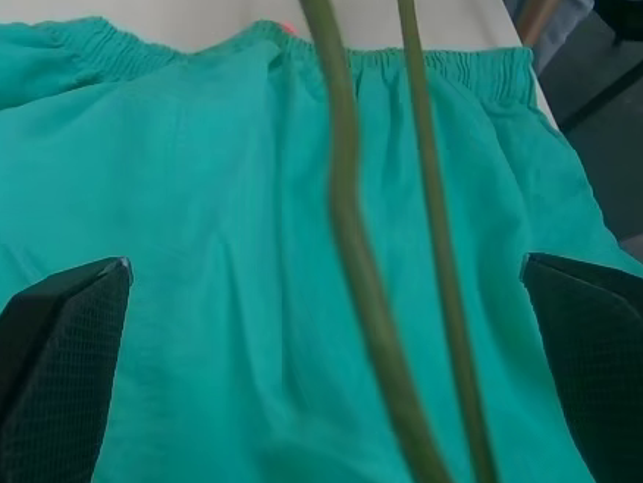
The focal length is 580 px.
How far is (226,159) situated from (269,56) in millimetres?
62

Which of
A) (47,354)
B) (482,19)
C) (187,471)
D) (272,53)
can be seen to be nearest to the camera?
(47,354)

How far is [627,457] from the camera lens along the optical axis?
0.078m

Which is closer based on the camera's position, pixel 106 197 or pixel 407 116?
pixel 106 197

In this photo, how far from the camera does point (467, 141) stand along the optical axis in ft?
0.807

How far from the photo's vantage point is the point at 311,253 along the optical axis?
0.212 metres

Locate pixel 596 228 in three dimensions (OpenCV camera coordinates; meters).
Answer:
(0.116, -0.006, 0.252)

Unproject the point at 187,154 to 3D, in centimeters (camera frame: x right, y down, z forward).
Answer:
(-4.6, -3.0, 19.6)

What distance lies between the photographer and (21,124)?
0.195 meters

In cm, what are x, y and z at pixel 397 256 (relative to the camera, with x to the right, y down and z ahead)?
(2.8, 0.5, 22.0)

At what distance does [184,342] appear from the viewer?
7.07 inches

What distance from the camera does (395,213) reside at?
0.228 meters

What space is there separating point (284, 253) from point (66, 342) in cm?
13.3

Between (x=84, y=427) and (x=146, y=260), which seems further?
(x=146, y=260)

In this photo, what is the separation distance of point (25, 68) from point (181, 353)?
0.142 meters

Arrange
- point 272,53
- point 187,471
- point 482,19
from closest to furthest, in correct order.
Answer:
point 187,471
point 272,53
point 482,19

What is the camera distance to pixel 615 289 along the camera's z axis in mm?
82

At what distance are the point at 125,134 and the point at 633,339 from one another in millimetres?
167

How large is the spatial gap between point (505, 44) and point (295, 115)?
0.197 m

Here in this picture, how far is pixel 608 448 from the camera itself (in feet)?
0.271

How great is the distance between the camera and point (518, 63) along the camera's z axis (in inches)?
10.73

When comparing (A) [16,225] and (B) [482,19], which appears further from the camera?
(B) [482,19]

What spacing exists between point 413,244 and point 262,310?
0.226 feet
